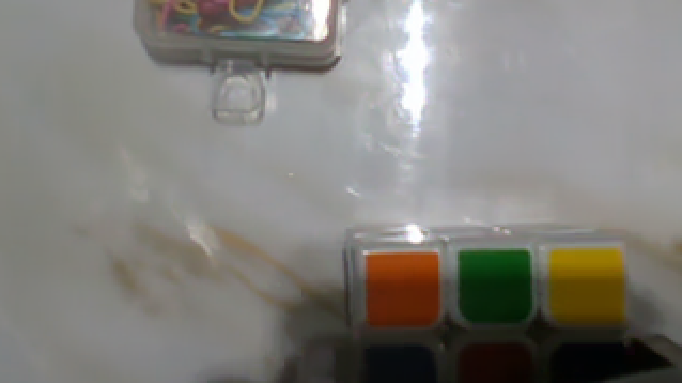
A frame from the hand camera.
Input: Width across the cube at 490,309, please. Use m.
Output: The true width of the cube at 490,309 is 0.013 m.
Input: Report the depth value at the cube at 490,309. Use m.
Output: The cube at 490,309 has a depth from the camera of 0.179 m.
